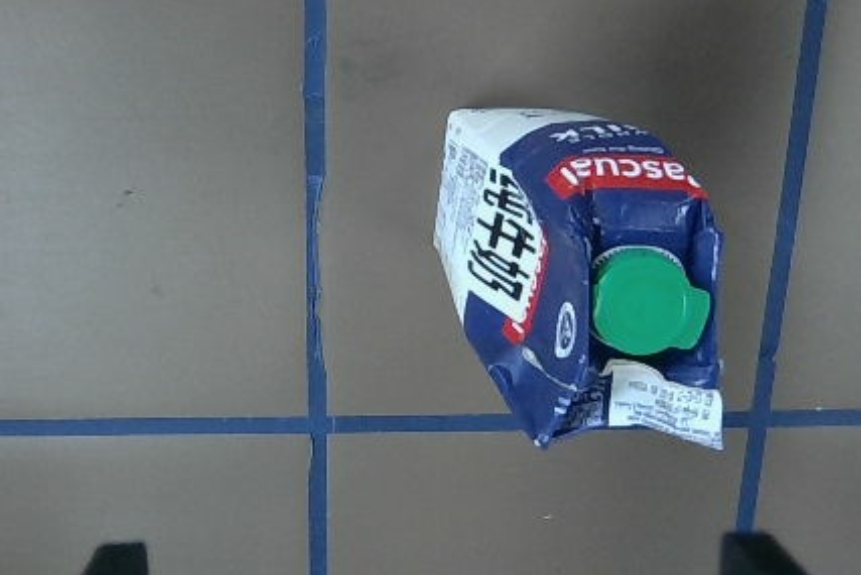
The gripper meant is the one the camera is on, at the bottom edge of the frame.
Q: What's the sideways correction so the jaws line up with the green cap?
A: Right by 7.4 cm.
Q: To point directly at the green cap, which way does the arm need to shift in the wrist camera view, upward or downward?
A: Up.
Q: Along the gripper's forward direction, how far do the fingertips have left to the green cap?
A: About 12.3 cm.
